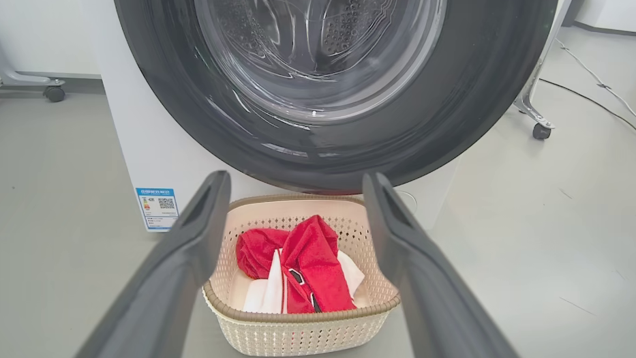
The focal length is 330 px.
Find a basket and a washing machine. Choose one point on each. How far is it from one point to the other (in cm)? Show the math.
Basket: at (264, 335), depth ≈ 41.0 cm
Washing machine: at (319, 18), depth ≈ 47.0 cm
Gap across the image ≈ 42.4 cm
Depth gap = 47.0 − 41.0 = 6.0 cm
Distance = √(gap across the image² + depth gap²) = √(42.4² + 6.0²) = 42.8 cm
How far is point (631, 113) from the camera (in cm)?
135.0
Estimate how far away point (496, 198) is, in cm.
83.7
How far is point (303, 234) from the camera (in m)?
0.500
